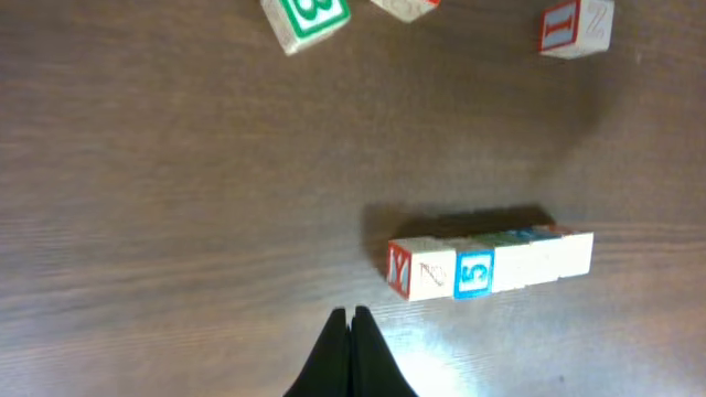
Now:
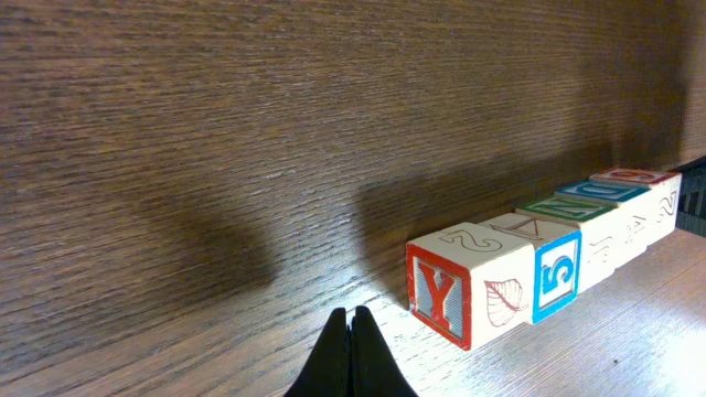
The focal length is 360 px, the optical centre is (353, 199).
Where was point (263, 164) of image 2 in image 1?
[317, 186]
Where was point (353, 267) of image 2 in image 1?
[355, 248]
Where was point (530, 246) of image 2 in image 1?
[453, 251]
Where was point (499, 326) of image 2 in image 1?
[427, 291]
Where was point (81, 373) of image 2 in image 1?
[225, 264]
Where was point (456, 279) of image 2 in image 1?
[406, 260]
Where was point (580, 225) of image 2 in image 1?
[495, 248]
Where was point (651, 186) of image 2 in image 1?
[562, 237]
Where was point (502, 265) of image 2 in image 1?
[433, 257]
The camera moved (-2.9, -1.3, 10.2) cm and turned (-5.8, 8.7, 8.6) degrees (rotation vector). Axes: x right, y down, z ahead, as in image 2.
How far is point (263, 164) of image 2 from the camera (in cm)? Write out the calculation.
In image 1: (317, 186)
Lens distortion: small
With the camera's turn undone = (317, 186) rotated by (5.8, -8.7, -8.6) degrees = (256, 158)
Disparity in x = 256 - 263 = -7 px, too small to triangulate
Estimated depth ~ 9.8 cm
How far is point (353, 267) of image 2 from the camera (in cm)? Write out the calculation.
In image 1: (355, 248)
Lens distortion: small
With the camera's turn undone = (355, 248) rotated by (5.8, -8.7, -8.6) degrees = (305, 215)
Disparity in y = 215 - 267 = -52 px
Pixels from centre = 215 - 199 = 16 px
Depth = (focal length * move down - pixels from centre * move ahead) / disparity = (360 * (-1.3) - 16 * 10.2) / (-52) = (-468 - 163.2) / (-52) = -631.2 / (-52) = 12.1 cm
